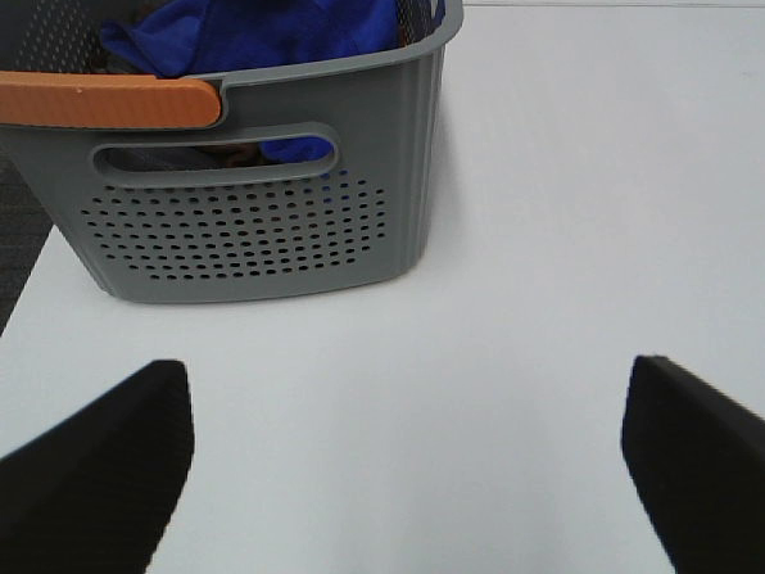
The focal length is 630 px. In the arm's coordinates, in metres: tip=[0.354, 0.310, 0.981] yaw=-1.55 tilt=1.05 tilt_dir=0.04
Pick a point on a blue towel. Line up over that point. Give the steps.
Blue towel: at (276, 10)
Where the gripper would land: below the picture
Error right in the picture ~ -0.096 m
Error up in the picture ~ 0.370 m
Picture right, in the arm's axes = (cos(yaw), sin(yaw)) = (cos(-1.55), sin(-1.55)) = (0.021, -1.000)
Picture up, in the arm's axes = (-sin(yaw), cos(yaw)) = (1.000, 0.021)
Move = error right * picture right + error up * picture up = -0.096 * (0.021, -1.000) + 0.370 * (1.000, 0.021) = (0.368, 0.104) m
New position = tip + move = (0.354, 0.310) + (0.368, 0.104) = (0.722, 0.414) m
Length of the move = sqrt(0.368**2 + 0.104**2) = 0.382 m
Lined up already (within 0.02 m)? 0.382 >= 0.02, so no
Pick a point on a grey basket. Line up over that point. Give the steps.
Grey basket: at (258, 227)
Where the gripper would land: below the picture
Error right in the picture ~ -0.086 m
Error up in the picture ~ 0.183 m
Picture right, in the arm's axes = (cos(yaw), sin(yaw)) = (cos(-1.55), sin(-1.55)) = (0.021, -1.000)
Picture up, in the arm's axes = (-sin(yaw), cos(yaw)) = (1.000, 0.021)
Move = error right * picture right + error up * picture up = -0.086 * (0.021, -1.000) + 0.183 * (1.000, 0.021) = (0.181, 0.090) m
New position = tip + move = (0.354, 0.310) + (0.181, 0.090) = (0.535, 0.400) m
Length of the move = sqrt(0.181**2 + 0.090**2) = 0.202 m
Lined up already (within 0.02 m)? 0.202 >= 0.02, so no
